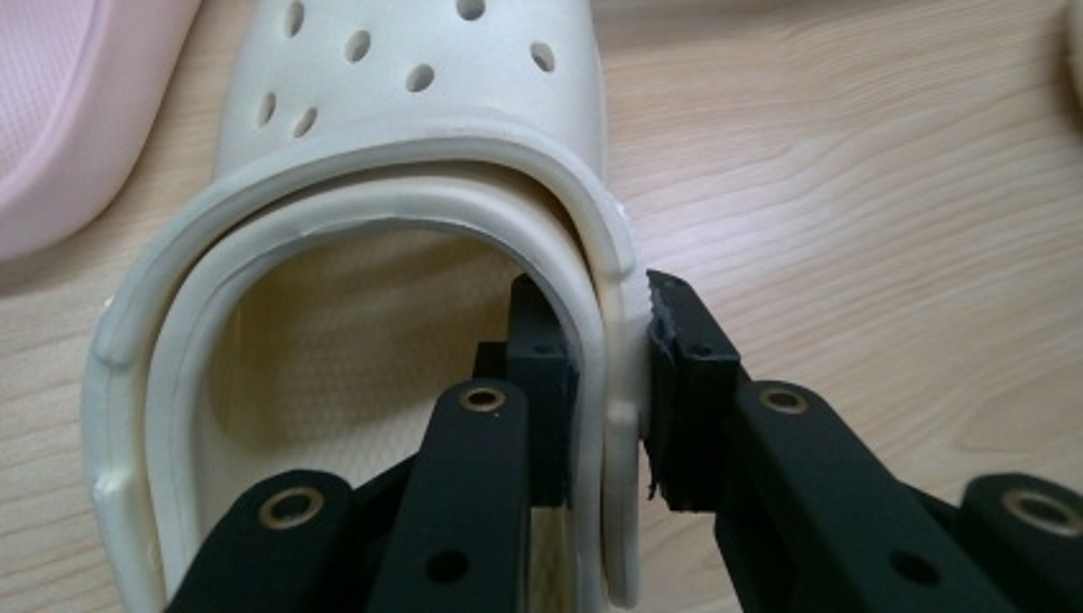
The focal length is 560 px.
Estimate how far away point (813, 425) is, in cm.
7.0
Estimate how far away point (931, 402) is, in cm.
20.7
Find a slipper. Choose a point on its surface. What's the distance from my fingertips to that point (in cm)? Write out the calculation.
Where the fingertips would meet: pixel (591, 316), depth ≈ 11.2 cm
Slipper: pixel (310, 300), depth ≈ 16.8 cm
Forward = object depth − fingertip depth = 16.8 − 11.2 = 5.6 cm
Right of the fingertips ≈ -8.0 cm
Down from the fingertips ≈ -0.4 cm
Straight-line distance = √(forward² + right² + down²) = √(5.6² + (-8.0)² + (-0.4)²) = 9.8 cm
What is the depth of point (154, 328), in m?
0.087
